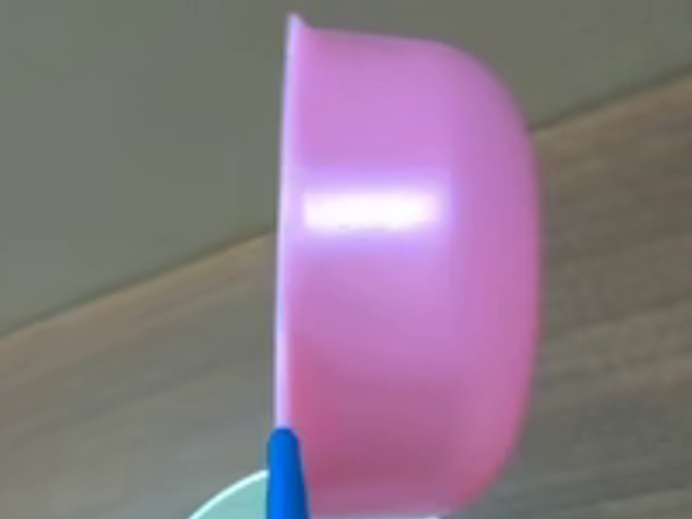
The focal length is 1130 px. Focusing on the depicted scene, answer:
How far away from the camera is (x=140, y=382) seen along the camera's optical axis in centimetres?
70.5

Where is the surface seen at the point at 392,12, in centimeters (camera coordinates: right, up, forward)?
(2.3, 12.1, 57.7)

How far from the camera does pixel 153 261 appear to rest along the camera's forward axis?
2.456 ft

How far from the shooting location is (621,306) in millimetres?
532

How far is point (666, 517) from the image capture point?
18.07 inches

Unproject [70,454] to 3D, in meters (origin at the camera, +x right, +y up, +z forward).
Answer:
(-0.175, -0.125, 0.703)

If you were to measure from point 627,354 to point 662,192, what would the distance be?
0.090 m

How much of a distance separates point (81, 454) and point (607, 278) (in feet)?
1.147

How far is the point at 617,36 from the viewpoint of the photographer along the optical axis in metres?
0.581

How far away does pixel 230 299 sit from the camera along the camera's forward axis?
2.295 feet

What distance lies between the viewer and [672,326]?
0.509 meters

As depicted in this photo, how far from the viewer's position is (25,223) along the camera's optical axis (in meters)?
0.727

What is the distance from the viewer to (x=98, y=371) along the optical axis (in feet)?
2.405

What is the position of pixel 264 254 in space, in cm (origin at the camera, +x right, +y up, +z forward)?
(-5.1, 0.2, 70.3)

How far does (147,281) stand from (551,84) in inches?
11.99

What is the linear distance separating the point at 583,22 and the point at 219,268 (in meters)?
0.275
